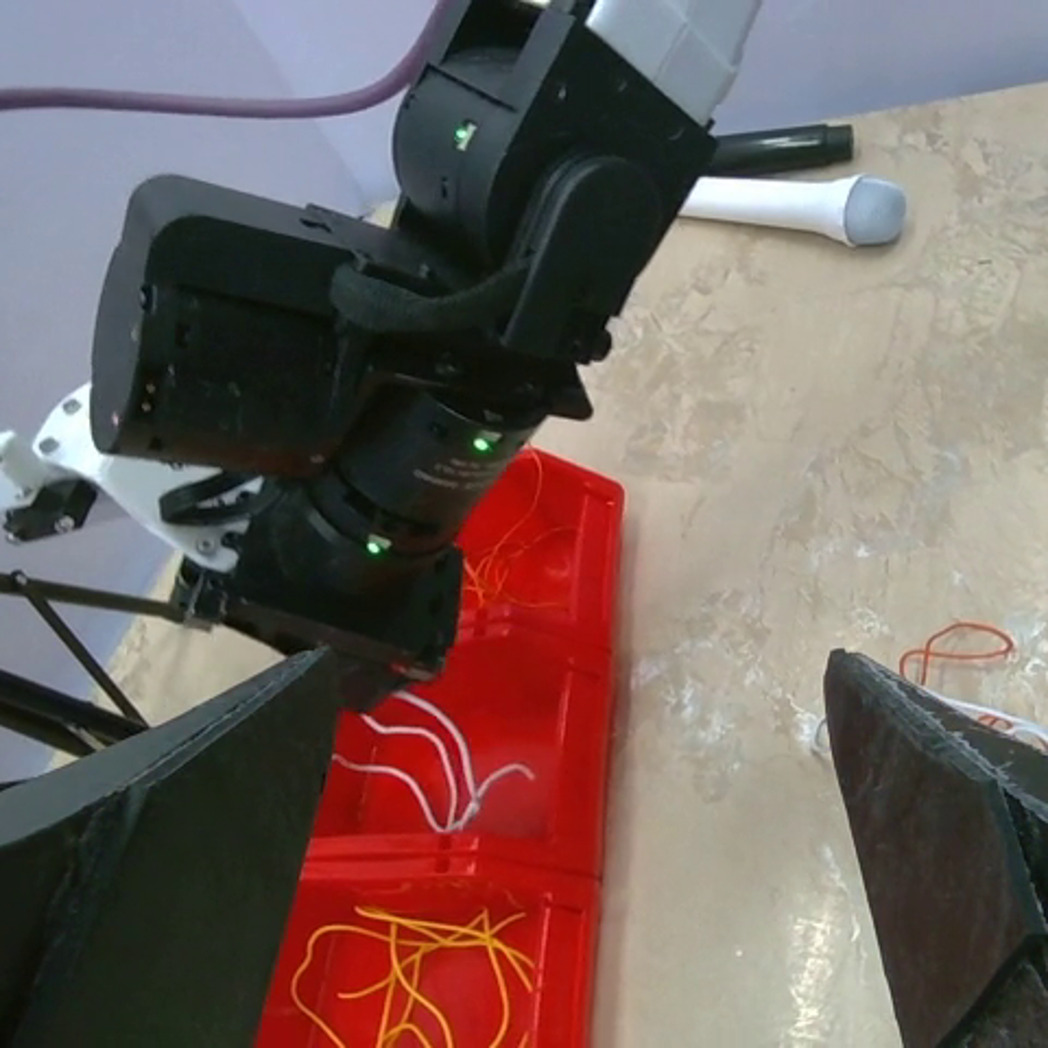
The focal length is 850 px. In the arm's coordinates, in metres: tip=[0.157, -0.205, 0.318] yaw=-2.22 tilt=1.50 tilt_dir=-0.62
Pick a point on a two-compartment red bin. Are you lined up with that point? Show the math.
Two-compartment red bin: pixel (405, 846)
Where the gripper would land, going straight down: (855, 977)
Gap right in the picture: about -0.188 m
Gap up in the picture: about 0.056 m
Picture right, in the arm's axes = (cos(yaw), sin(yaw)) = (cos(-2.22), sin(-2.22)) = (-0.605, -0.797)
Picture up, in the arm's axes = (-sin(yaw), cos(yaw)) = (0.797, -0.605)
Move = gap right * picture right + gap up * picture up = -0.188 * (-0.605, -0.797) + 0.056 * (0.797, -0.605) = (0.158, 0.116) m
Target = tip + move = (0.157, -0.205) + (0.158, 0.116) = (0.315, -0.089) m
Length of the move = sqrt(0.158^2 + 0.116^2) = 0.196 m
Lined up (within 0.02 m)? 0.196 >= 0.02, so no
